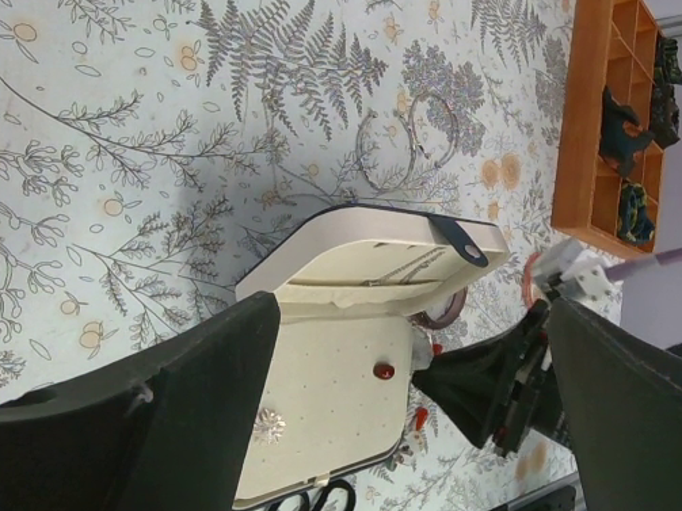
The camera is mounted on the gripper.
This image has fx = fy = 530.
As seen in the photo, from the red bead @ <384, 372> the gripper is off to the right.
Looking at the case @ <359, 267>, you'd find the gripper off to the right in this shot.
The case @ <359, 267> is the target; the vertical direction the red bead @ <384, 372> needs to travel in the image is up.
